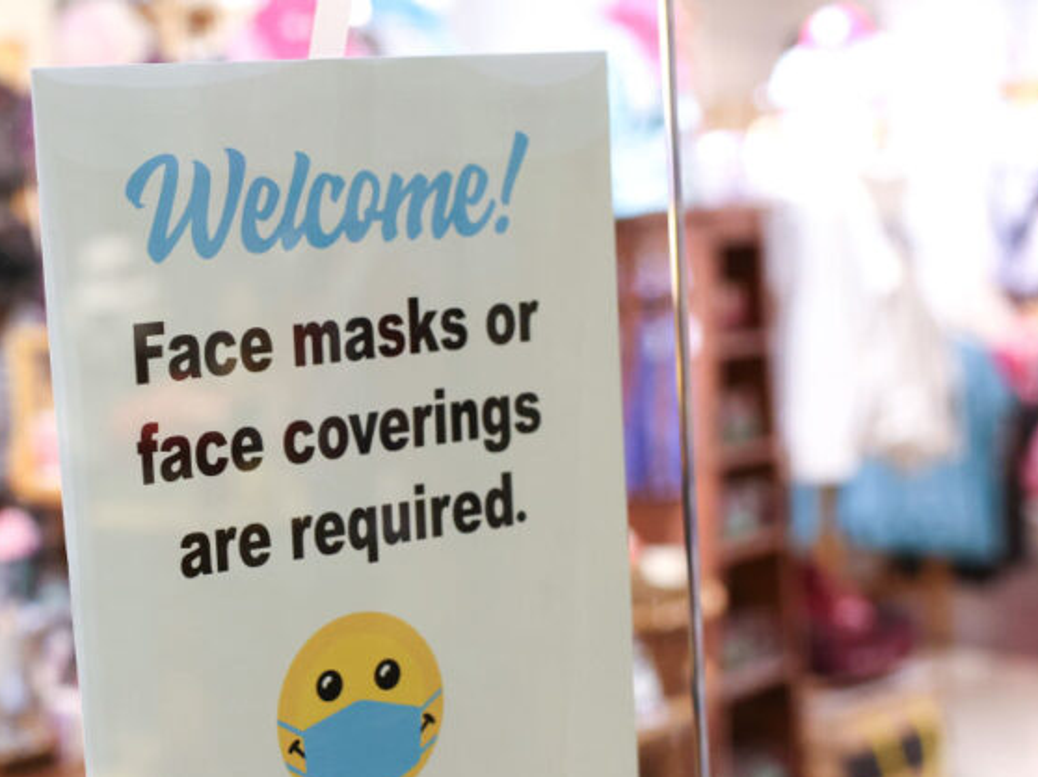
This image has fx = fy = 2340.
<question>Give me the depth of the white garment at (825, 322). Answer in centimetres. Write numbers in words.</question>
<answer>Four hundred fifty-eight centimetres.</answer>
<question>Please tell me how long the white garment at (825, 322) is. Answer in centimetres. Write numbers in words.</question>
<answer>Sixty centimetres.</answer>
